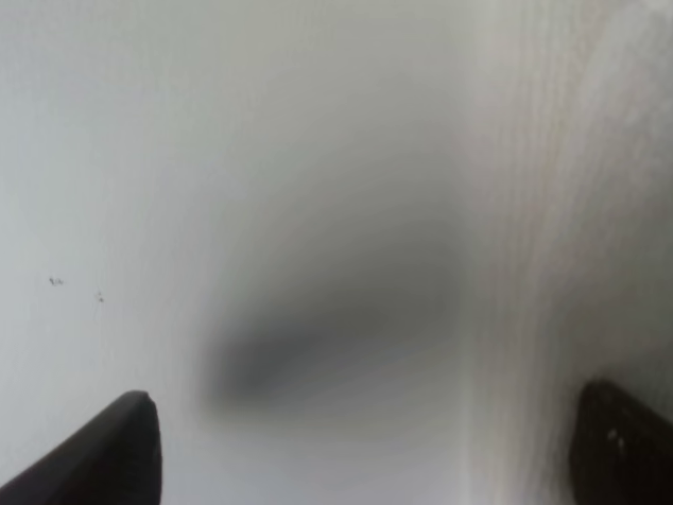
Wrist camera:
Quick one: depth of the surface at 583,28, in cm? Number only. 11.4
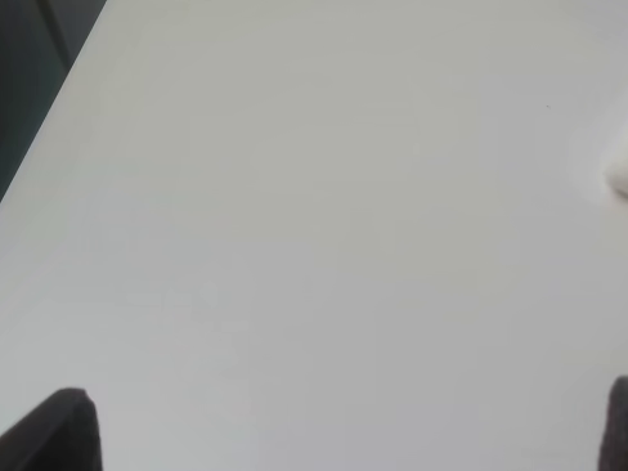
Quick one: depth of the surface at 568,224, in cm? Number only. 47.1
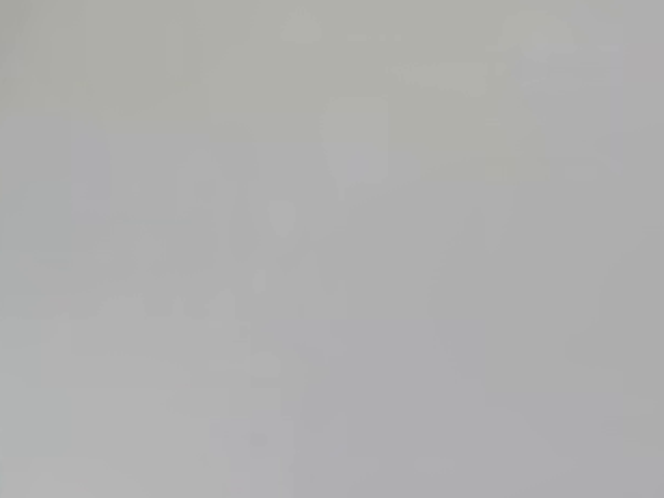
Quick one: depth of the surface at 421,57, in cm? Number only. 53.0
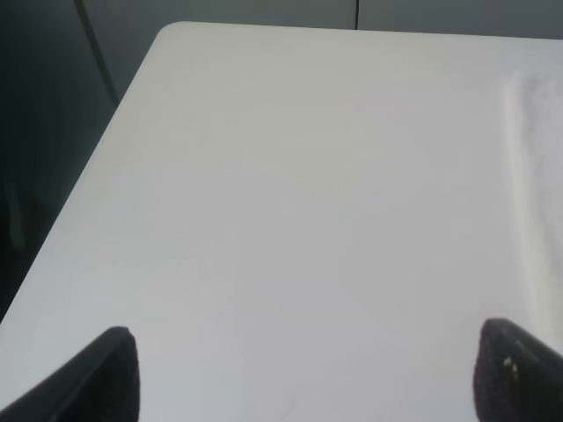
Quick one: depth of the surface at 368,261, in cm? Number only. 44.4
